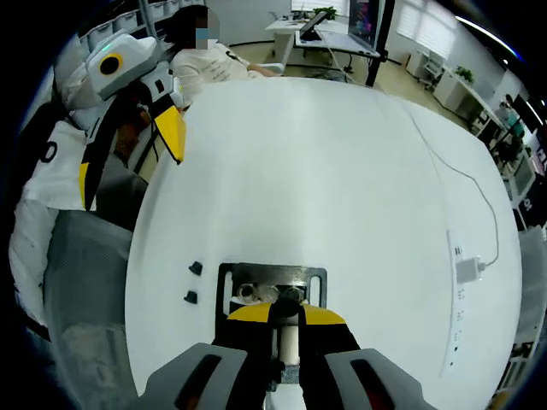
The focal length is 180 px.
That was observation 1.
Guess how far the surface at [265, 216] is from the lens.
Approx. 10 inches.
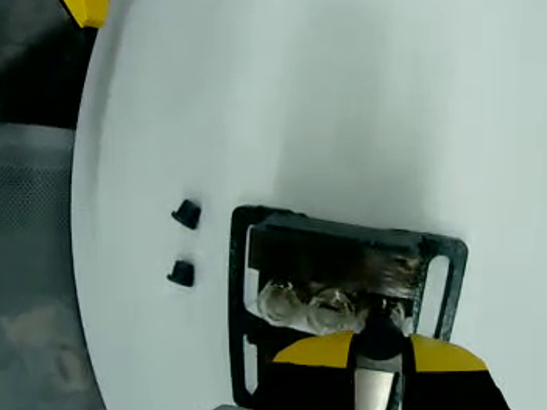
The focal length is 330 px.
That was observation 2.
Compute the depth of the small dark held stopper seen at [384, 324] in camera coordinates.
Approx. 5 inches.
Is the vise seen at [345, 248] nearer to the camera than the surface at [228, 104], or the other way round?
The vise seen at [345, 248].
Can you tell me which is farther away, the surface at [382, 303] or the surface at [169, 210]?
The surface at [169, 210].
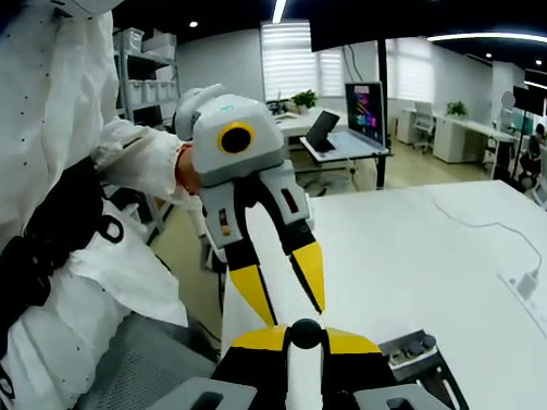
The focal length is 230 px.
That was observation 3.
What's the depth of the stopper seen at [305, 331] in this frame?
Approx. 4 inches.
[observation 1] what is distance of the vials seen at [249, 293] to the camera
Approx. 7 inches.
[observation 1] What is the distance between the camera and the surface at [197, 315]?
Approx. 8 inches.
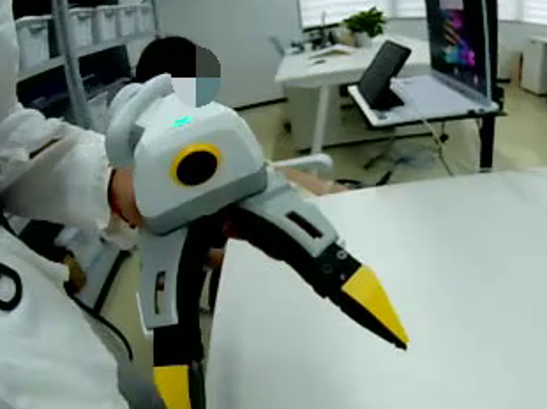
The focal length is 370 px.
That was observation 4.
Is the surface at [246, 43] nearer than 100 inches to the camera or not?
No.
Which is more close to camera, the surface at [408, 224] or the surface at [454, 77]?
The surface at [408, 224].
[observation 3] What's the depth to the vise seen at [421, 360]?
Approx. 7 inches.
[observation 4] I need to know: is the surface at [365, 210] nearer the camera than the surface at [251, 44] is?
Yes.
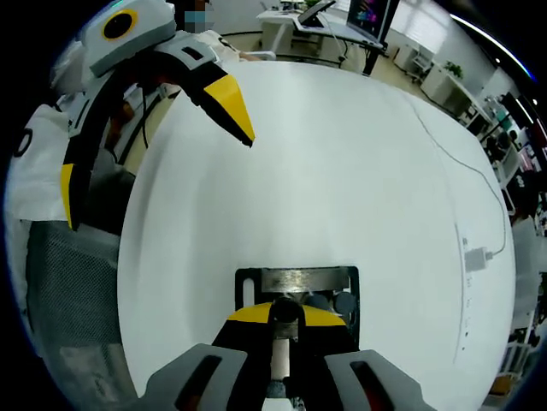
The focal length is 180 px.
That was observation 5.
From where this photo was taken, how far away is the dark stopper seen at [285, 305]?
Approx. 4 inches.
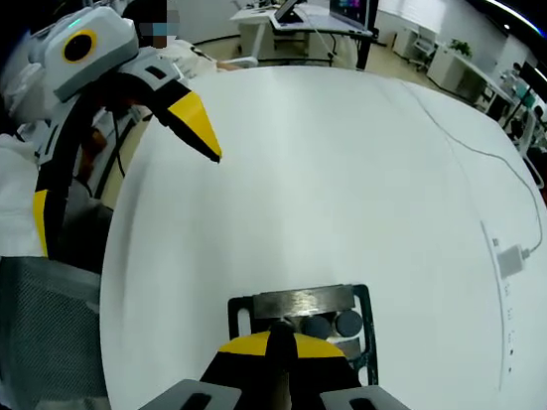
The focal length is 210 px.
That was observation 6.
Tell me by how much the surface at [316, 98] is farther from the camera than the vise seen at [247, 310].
Approx. 7 inches.
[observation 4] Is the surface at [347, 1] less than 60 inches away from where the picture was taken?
No.
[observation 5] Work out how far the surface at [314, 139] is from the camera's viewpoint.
Approx. 10 inches.
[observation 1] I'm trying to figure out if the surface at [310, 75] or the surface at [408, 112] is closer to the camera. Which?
The surface at [408, 112].
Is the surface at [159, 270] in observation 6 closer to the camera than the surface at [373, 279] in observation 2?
No.
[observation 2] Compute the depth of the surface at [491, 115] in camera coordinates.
Approx. 6 inches.
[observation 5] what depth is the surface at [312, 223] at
Approx. 8 inches.
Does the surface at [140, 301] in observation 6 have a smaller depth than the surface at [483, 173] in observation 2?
No.
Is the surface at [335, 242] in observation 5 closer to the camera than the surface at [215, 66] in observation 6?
Yes.
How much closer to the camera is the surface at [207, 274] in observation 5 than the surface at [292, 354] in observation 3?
4 inches.
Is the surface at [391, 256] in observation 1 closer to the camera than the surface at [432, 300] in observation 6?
No.
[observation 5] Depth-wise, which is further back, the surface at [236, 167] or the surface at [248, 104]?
The surface at [248, 104].
